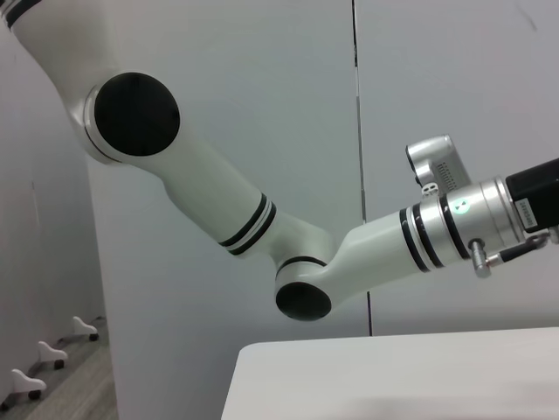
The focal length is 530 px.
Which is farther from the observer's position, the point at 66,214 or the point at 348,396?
the point at 66,214

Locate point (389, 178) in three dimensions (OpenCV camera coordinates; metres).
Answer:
(0.155, -0.050, 0.792)

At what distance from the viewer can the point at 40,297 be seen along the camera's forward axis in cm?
327.8

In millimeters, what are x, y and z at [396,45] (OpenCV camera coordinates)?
(160, -237, 764)

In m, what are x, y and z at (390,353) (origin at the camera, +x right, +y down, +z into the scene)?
(0.142, 0.192, 0.718)

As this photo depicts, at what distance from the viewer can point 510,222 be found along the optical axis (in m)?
0.39

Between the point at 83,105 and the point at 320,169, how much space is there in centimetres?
44.0

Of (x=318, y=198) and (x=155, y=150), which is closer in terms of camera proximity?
(x=155, y=150)

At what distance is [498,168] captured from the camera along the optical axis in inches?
30.75

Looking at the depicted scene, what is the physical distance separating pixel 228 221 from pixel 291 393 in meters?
0.27

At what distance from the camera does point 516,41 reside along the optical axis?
2.467 feet

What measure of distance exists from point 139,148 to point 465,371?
47.5 centimetres

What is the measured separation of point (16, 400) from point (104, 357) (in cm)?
64.6

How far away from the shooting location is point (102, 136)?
402 millimetres

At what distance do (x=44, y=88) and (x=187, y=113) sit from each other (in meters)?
3.08

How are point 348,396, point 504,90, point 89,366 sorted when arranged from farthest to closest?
1. point 89,366
2. point 504,90
3. point 348,396

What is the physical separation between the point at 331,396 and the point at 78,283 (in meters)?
3.64

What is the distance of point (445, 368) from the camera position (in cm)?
66.0

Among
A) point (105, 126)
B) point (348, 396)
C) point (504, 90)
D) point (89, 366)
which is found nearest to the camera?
point (105, 126)

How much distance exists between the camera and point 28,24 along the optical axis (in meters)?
0.39

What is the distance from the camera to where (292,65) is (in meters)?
0.78

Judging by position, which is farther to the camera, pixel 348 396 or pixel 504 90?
pixel 504 90

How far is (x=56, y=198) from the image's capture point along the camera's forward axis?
3543mm
